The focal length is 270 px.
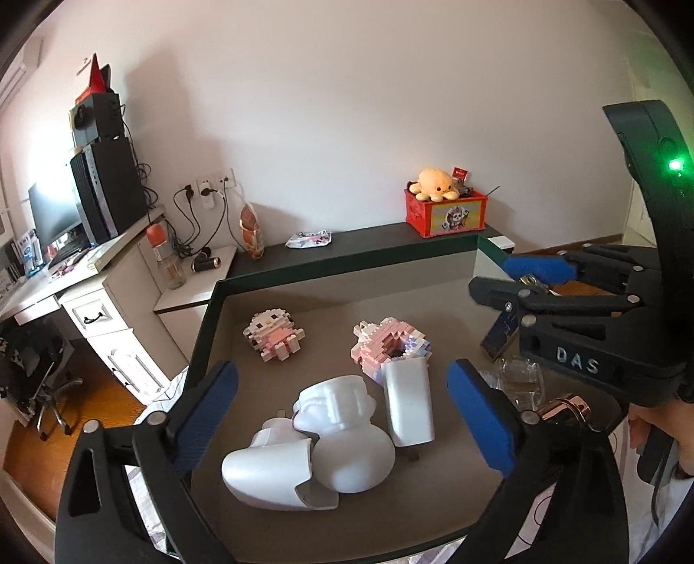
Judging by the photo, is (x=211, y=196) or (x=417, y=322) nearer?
(x=417, y=322)

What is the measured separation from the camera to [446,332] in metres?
0.23

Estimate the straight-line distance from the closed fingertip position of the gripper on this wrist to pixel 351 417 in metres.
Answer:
0.03

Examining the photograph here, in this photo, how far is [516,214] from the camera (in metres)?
1.32

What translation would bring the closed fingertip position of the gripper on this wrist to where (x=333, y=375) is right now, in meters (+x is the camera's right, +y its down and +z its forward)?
(-0.005, 0.037, 0.074)

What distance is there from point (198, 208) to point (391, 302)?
3.518 ft

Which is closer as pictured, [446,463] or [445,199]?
[446,463]

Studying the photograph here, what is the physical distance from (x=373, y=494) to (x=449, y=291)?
0.21 metres

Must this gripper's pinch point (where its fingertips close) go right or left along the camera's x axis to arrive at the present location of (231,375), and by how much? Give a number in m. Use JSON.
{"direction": "left", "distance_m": 0.046}

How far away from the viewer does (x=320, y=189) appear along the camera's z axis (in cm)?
109.6

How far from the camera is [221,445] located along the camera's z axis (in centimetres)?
15.2

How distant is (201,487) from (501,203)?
1632mm

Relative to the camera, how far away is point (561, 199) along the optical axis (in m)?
1.30

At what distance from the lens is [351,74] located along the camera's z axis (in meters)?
0.84

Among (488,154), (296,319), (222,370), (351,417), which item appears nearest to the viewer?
(222,370)

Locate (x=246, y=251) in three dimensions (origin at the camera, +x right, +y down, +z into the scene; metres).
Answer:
(-0.429, -0.156, 1.155)

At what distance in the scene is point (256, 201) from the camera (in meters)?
1.08

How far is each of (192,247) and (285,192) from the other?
50.8 cm

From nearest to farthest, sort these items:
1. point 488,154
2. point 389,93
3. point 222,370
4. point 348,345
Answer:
point 222,370 → point 348,345 → point 389,93 → point 488,154

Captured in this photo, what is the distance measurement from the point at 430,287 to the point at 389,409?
175 millimetres

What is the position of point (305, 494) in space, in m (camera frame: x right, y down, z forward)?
(-0.019, 0.109, 0.108)

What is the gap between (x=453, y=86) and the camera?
900mm

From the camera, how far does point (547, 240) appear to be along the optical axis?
1.47 metres

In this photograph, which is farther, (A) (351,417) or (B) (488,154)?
(B) (488,154)

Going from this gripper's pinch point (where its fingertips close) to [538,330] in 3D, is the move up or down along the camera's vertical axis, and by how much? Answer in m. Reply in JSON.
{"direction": "up", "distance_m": 0.017}

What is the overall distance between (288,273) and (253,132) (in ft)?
3.12

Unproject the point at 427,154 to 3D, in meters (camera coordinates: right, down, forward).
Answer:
(0.396, -0.600, 1.075)
